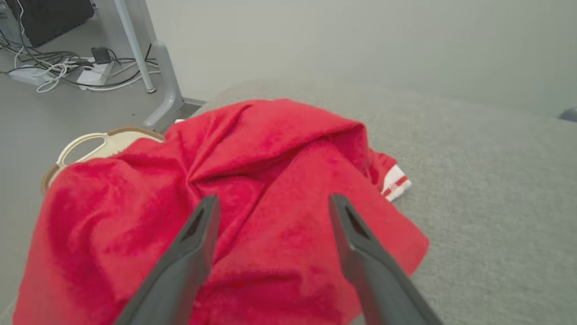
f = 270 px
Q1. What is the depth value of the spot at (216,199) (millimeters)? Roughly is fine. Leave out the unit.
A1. 99

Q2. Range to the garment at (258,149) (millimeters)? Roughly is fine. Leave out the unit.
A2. 137

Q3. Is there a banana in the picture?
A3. No, there is no banana in view.

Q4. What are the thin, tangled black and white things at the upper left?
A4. Cables

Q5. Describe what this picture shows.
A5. A crumpled red cloth lies on a grey surface in front of two dark gripper fingers, partly covering other items, with tangled cables on the floor behind.

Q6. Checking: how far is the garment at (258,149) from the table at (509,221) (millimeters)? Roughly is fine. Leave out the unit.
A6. 161

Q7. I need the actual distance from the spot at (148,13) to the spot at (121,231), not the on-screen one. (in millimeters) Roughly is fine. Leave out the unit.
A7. 770

